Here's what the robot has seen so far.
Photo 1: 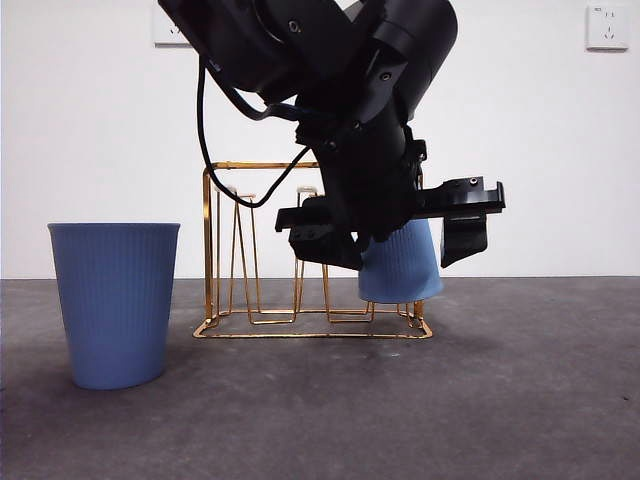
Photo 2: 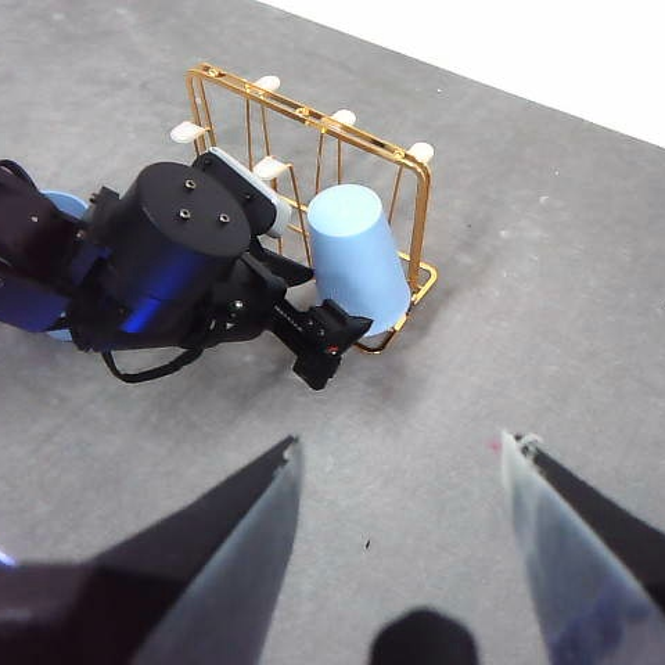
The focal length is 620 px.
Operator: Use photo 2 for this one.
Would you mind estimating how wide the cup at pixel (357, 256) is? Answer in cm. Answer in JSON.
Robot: {"answer_cm": 7}
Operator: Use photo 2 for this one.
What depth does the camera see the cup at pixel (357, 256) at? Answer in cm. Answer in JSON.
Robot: {"answer_cm": 46}
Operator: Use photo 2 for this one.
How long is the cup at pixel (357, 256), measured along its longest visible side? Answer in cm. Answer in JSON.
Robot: {"answer_cm": 13}
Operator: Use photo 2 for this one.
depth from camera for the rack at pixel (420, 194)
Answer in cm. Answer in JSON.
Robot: {"answer_cm": 49}
